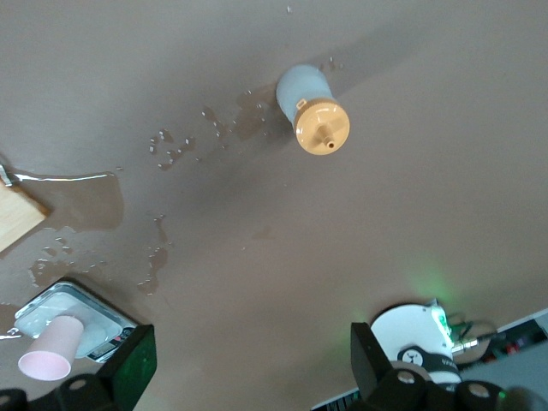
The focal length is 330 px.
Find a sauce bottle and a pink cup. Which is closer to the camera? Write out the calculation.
Sauce bottle: at (312, 110), depth ≈ 31.2 cm
Pink cup: at (51, 348), depth ≈ 52.5 cm
Comparison: 31.2 < 52.5
Closer: sauce bottle
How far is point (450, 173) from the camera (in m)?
0.543
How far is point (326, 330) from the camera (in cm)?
73.9
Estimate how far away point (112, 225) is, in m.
0.549
